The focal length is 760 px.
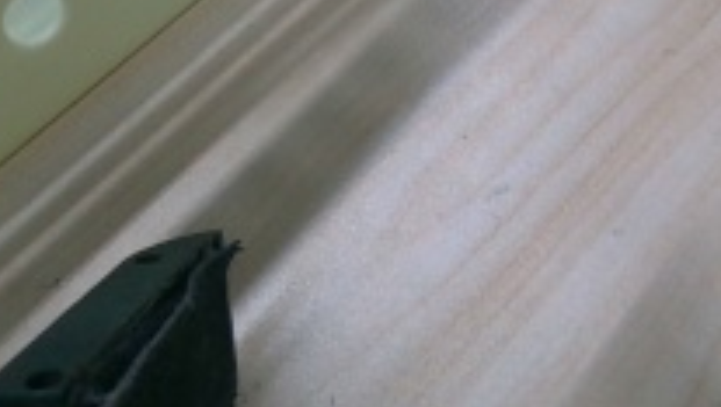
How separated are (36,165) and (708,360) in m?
0.108

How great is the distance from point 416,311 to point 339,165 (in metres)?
0.028

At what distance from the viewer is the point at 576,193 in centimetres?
12.1

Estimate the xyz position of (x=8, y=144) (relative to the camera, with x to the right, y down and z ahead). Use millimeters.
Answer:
(-53, -9, 124)

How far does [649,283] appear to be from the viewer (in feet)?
0.374

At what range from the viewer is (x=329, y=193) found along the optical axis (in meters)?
0.122

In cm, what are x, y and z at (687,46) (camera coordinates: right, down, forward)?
(6.1, -2.9, 13.4)

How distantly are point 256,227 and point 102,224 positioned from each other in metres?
0.023

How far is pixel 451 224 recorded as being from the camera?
0.391ft

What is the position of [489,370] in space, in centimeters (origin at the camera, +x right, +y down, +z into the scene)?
(1.9, 2.4, 10.9)

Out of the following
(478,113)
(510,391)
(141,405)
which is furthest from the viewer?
(478,113)

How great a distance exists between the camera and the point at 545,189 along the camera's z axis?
0.122 m

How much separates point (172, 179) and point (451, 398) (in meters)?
0.055

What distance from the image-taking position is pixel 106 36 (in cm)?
12.5

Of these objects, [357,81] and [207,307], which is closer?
[207,307]

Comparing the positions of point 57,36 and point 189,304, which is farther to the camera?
point 57,36

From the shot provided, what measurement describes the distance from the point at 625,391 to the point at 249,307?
0.057 m

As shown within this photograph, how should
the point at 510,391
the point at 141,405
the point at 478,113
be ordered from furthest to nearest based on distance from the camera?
the point at 478,113
the point at 510,391
the point at 141,405

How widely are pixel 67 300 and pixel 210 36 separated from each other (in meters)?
0.051

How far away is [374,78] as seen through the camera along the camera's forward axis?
132mm

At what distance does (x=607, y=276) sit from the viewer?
4.51 inches

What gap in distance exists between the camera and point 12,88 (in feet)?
0.382

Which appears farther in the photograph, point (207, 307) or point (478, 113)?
point (478, 113)
